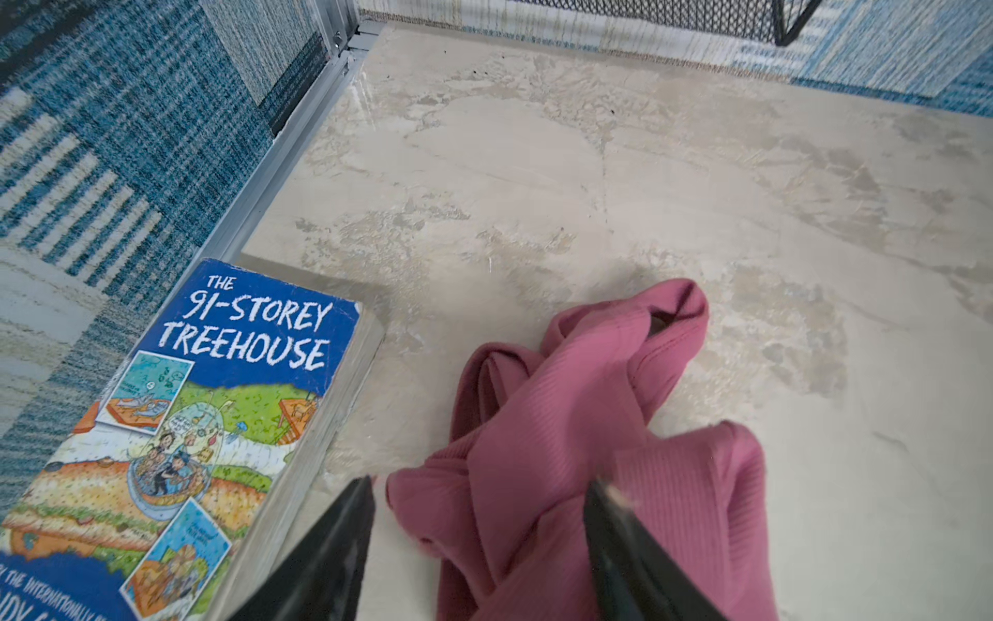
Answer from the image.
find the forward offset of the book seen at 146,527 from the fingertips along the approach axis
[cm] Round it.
4 cm
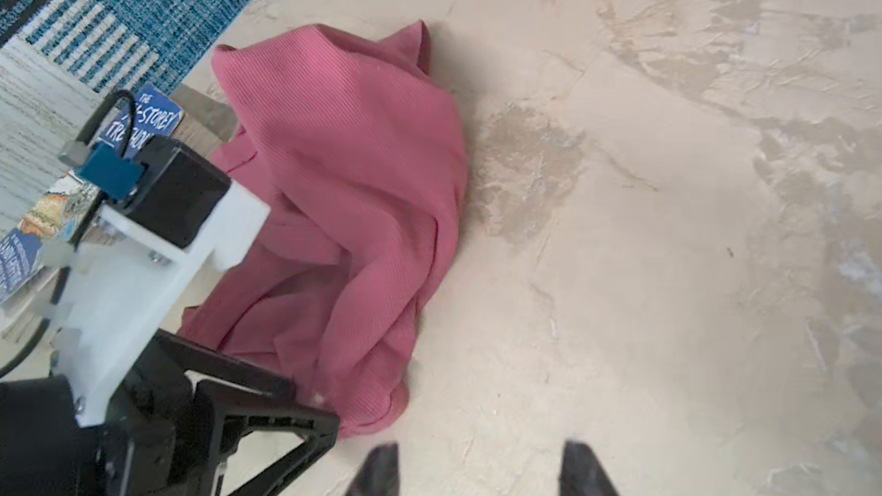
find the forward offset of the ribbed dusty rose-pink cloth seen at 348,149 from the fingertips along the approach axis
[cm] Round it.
20 cm
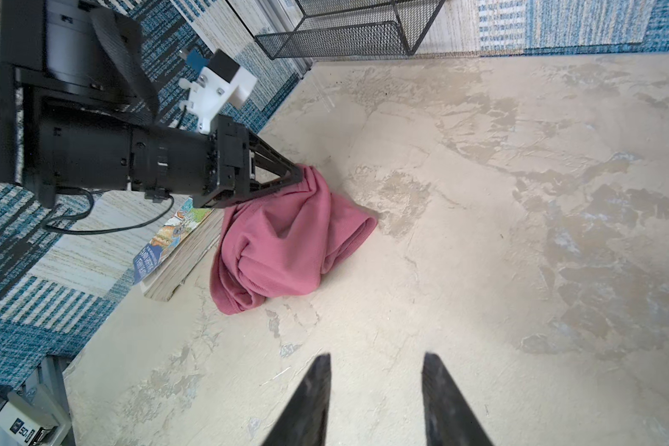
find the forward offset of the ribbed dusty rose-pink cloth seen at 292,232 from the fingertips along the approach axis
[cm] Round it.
20 cm
